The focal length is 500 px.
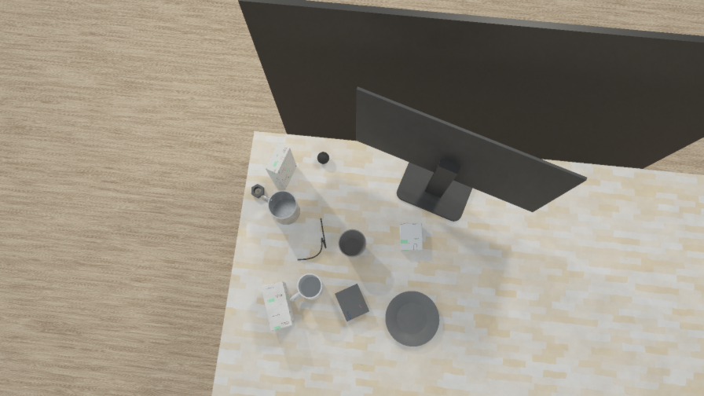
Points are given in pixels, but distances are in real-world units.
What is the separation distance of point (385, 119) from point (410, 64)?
0.421 meters

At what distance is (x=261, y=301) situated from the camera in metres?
1.523

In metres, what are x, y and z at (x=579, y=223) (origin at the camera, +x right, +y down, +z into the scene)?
(0.720, 0.081, 1.576)

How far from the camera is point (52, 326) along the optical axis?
232.6 cm

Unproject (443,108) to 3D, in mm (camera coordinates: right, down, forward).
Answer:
(347, -341, 1885)

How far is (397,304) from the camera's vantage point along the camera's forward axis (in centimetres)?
150.9

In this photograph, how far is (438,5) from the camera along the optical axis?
2.717 metres

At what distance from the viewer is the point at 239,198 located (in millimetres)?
2467

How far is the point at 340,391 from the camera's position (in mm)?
1461

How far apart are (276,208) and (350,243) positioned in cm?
26.0

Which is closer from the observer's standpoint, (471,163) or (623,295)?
(471,163)

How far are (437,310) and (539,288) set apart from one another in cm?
32.6

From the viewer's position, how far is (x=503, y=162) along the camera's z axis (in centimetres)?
120.0

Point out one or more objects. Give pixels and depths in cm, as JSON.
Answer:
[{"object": "mug", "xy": [309, 287], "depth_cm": 152.9}, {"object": "box", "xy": [277, 306], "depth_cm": 144.4}]

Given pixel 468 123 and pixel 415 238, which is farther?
pixel 468 123

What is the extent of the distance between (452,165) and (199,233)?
1514 mm

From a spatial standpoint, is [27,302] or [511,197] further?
[27,302]

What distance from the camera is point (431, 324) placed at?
149.4 centimetres
